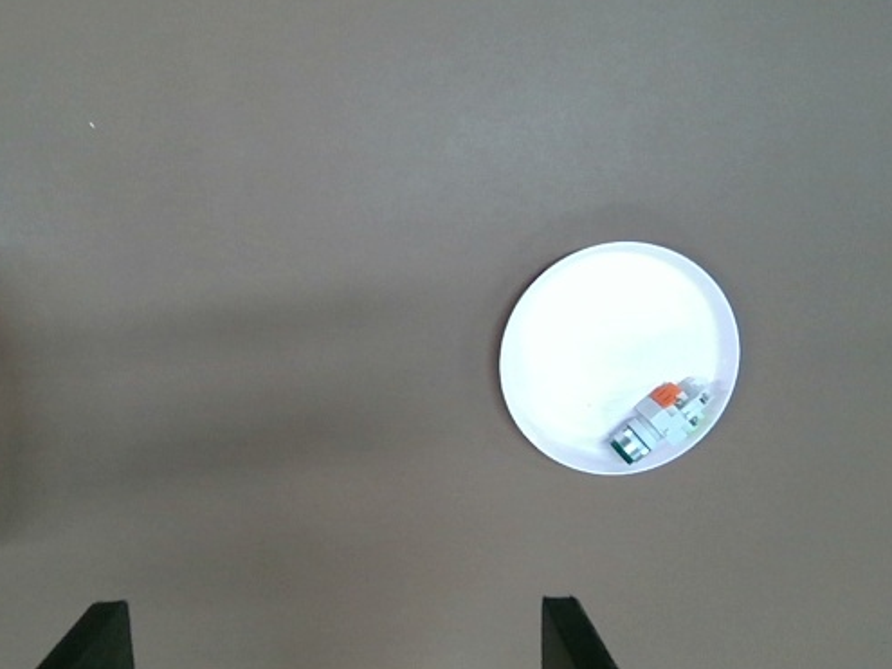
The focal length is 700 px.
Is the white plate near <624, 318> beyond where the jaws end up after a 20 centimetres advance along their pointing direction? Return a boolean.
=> True
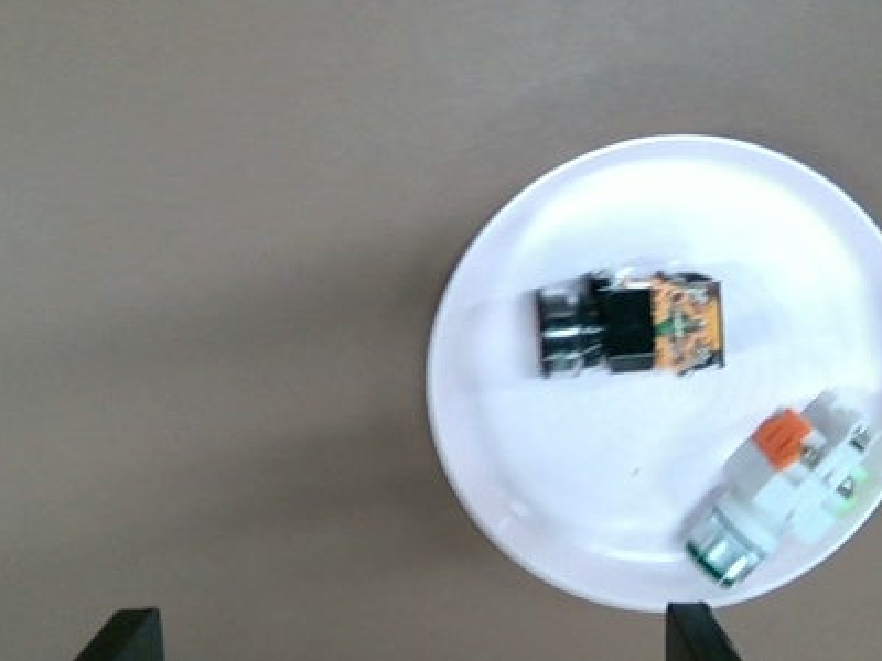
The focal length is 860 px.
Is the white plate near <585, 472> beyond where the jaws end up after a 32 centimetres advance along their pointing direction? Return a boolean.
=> False
